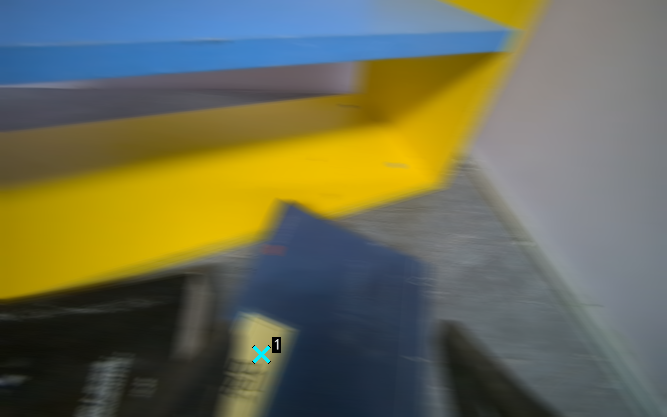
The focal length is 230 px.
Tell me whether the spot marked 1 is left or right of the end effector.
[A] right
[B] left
B

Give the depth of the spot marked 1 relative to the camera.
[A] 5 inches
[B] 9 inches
A

